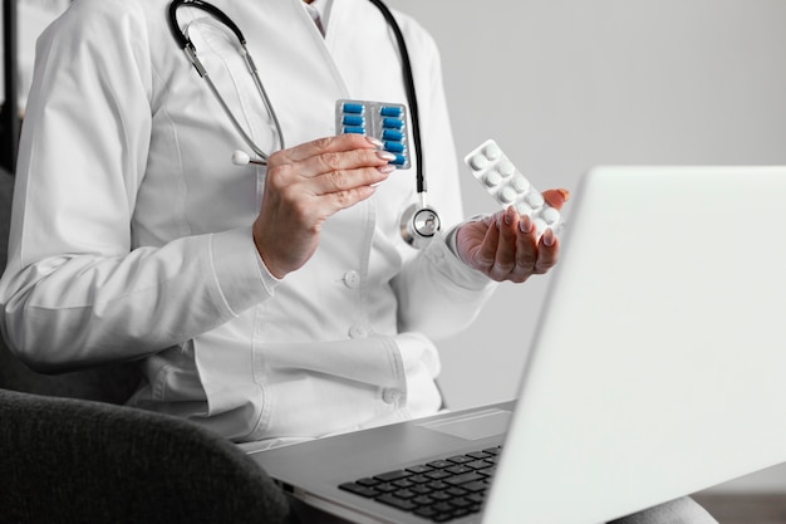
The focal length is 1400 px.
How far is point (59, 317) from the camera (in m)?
1.26
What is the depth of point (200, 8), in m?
1.37
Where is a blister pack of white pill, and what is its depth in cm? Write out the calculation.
Position in the image: (511, 186)
Endpoints: (473, 150), (558, 231)
Span in the image = √((558 − 473)² + (231 − 150)²) = 117 px
Actual span ≈ 10.9 cm
Distance from the camera = focal length × actual span / span in the image = 1400 × 10.9 / 117 = 130.4 cm
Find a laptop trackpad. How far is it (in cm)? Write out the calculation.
Position in the image: (472, 424)
Endpoints: (419, 426), (509, 421)
Span in the image = √((509 − 419)² + (426 − 421)²) = 90 px
Actual span ≈ 8.1 cm
Distance from the camera = focal length × actual span / span in the image = 1400 × 8.1 / 90 = 126.0 cm
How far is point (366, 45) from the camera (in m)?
1.48
